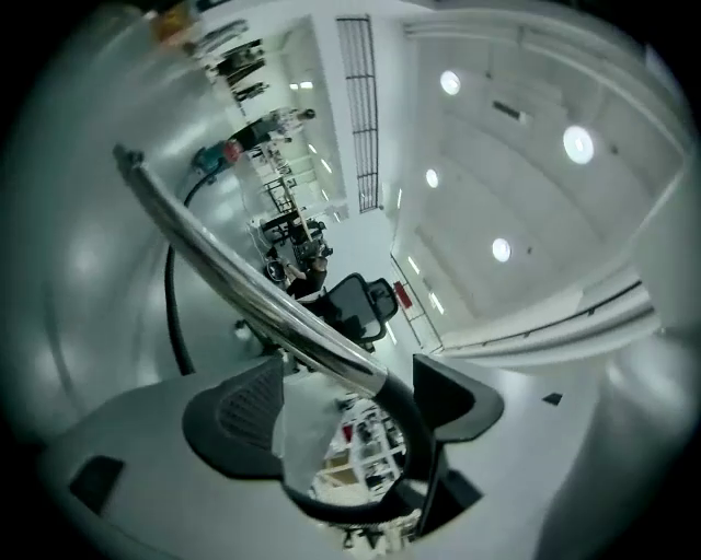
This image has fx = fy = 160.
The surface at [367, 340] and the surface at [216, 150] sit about two hundred twenty-eight centimetres from each other.
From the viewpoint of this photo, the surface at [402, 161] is five hundred forty centimetres away.
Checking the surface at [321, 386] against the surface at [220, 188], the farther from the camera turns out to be the surface at [321, 386].
